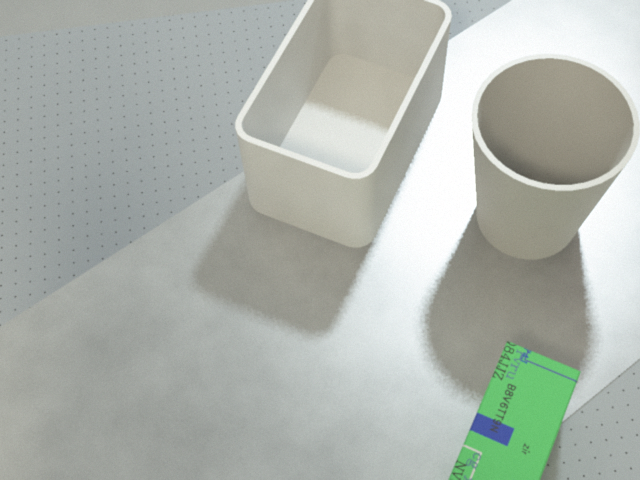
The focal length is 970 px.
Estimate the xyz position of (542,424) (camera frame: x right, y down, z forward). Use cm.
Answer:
(10.2, 8.5, 44.4)

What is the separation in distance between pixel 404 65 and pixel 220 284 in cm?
17.7

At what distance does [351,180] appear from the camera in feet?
1.584

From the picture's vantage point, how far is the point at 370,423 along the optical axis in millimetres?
495

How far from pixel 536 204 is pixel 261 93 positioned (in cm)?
15.5

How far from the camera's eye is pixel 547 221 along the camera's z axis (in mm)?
485

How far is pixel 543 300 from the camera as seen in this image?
52.4 cm

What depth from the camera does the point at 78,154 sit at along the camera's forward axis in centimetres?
58.3

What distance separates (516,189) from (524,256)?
0.080 metres

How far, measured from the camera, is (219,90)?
1.975 ft

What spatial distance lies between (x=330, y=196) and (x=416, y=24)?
4.85 inches

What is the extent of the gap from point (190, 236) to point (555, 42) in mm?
261

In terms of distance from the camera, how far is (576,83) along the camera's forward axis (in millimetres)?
495

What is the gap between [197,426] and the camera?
0.498 m

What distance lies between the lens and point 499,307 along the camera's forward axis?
0.523 m

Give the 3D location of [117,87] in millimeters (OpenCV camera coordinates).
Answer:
(-126, -95, 606)

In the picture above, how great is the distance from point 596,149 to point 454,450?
17.4cm

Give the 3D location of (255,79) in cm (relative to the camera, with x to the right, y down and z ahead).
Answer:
(-4.0, -10.0, 60.5)
